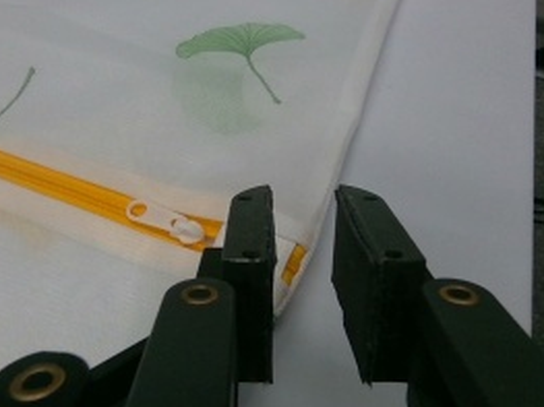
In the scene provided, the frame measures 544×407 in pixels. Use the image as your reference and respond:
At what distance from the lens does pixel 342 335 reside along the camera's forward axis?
128 millimetres

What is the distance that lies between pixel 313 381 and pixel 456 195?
8.3cm

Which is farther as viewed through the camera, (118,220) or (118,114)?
(118,114)

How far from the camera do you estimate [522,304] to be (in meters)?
0.14

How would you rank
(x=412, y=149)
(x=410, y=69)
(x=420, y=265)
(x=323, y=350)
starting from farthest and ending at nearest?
(x=410, y=69) > (x=412, y=149) > (x=323, y=350) > (x=420, y=265)

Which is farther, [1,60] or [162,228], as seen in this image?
[1,60]

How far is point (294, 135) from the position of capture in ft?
0.56

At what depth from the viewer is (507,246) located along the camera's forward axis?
148 mm

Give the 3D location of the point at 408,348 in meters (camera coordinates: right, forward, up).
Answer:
(0.022, 0.074, -0.024)

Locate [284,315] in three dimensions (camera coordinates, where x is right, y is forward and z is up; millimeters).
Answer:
(4, 131, -32)

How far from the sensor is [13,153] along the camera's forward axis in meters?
0.16

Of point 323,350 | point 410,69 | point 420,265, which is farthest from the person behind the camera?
point 410,69

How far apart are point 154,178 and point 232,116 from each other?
0.133 ft

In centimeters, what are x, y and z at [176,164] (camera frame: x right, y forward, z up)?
(-3.4, 15.9, 1.4)

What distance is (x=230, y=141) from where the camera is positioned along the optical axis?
16.7 centimetres

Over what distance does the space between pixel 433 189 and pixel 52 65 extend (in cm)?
16.1

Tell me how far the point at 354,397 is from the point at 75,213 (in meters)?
0.10

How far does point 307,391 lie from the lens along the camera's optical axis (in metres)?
0.12

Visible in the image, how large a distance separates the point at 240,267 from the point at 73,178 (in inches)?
4.04

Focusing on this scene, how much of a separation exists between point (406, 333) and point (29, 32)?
8.06 inches

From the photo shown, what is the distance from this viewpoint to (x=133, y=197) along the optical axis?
15.0 centimetres

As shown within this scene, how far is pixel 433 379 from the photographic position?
0.07 m

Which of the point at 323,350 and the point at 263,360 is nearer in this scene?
the point at 263,360
